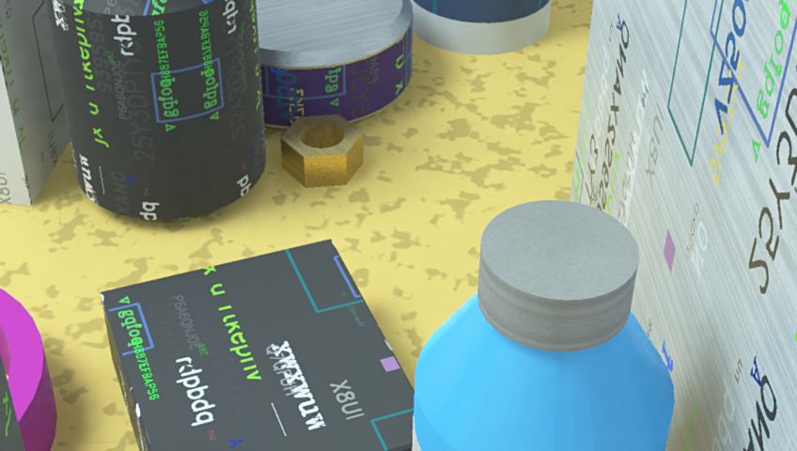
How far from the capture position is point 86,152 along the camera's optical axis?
1.377ft

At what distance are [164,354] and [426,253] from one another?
11.1 cm

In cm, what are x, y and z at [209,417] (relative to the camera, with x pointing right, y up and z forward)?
(-4.9, -4.9, 32.5)

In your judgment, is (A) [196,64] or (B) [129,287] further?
(A) [196,64]

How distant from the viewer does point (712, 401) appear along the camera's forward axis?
267 millimetres

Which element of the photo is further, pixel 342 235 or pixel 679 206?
pixel 342 235

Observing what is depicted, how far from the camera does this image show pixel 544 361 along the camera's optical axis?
0.783 feet

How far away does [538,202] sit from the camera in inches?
9.90

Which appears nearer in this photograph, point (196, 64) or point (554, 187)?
point (196, 64)

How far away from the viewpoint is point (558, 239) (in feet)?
0.80

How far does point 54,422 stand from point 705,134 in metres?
0.20

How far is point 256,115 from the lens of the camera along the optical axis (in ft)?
1.41

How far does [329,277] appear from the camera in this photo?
0.37 meters

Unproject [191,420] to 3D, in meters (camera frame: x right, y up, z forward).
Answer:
(-0.053, -0.050, 0.324)

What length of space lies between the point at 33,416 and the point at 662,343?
0.17m

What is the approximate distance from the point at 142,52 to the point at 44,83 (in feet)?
0.24

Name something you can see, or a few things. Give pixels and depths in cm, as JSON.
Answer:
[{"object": "nut", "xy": [321, 150], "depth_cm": 44.6}]

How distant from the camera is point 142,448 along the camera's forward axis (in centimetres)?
33.8
